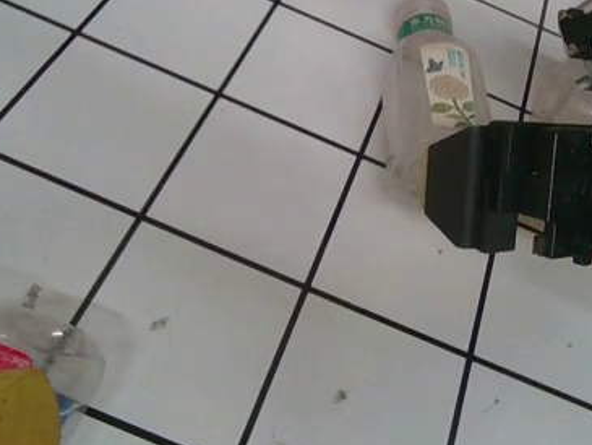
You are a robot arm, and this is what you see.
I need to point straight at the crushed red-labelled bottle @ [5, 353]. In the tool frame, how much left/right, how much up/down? Left: 14.1 centimetres and down: 10.3 centimetres
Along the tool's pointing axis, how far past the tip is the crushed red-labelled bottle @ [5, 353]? 12.2 centimetres
